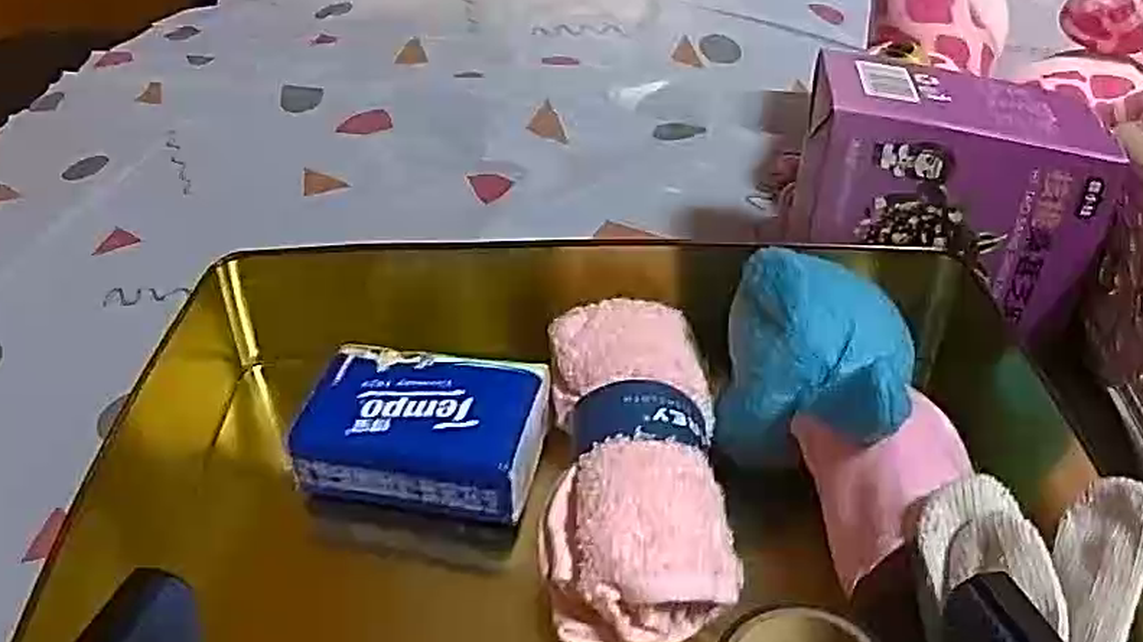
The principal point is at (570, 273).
Question: Estimate the camera-relative 3D coordinates of the blue Tempo tissue pack. Units: centimetres. Axes: x right, y down, z forward.
Answer: (-4.3, 3.6, 25.9)

Question: Estimate the offset from the camera to the pink spotted plush in centimetres, expressed along x right, y down, z forward.
Answer: (28.2, -14.9, 36.2)

